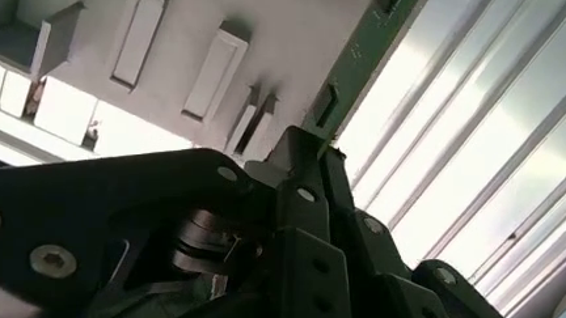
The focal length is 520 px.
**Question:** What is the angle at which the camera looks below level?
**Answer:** about 62°

